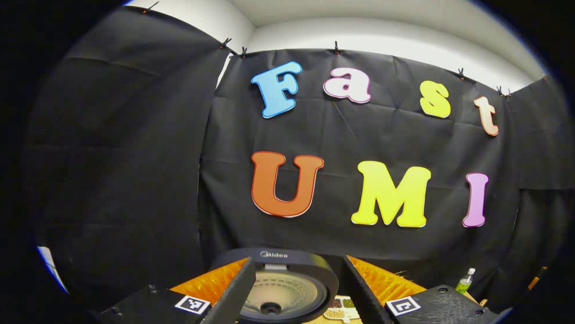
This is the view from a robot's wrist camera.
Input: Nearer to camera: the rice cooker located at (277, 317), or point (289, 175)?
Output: the rice cooker located at (277, 317)
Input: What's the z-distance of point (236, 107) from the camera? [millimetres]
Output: about 872 millimetres
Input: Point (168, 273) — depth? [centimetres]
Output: about 59.7 centimetres
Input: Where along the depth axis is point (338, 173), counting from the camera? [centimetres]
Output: about 71.3 centimetres
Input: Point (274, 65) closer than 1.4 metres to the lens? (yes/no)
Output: yes
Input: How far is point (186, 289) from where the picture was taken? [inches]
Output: about 3.0 inches
